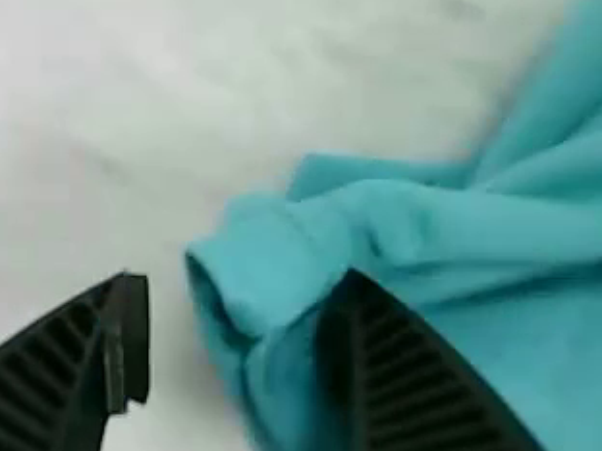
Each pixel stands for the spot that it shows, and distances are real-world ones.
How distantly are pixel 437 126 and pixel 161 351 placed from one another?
77mm

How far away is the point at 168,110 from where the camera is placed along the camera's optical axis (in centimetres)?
18.3

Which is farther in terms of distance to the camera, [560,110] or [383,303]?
[560,110]

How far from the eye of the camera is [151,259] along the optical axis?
0.624ft

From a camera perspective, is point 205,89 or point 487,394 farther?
point 205,89

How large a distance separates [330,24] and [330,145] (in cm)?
2.5

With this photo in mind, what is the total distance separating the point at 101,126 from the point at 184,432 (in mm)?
72

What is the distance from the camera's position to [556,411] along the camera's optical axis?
162mm

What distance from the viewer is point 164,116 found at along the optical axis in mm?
184

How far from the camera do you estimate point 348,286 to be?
0.13 metres

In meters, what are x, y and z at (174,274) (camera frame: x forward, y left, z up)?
(0.191, 0.028, -0.011)

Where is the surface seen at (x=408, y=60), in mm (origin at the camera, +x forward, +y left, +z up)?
(181, -22, 34)

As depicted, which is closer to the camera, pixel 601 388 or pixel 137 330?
pixel 137 330

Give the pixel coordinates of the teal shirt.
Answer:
(261, 265)

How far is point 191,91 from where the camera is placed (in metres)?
0.18

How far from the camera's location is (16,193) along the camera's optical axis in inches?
7.38

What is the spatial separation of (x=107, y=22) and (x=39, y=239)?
0.05 m

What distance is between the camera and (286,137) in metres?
0.18
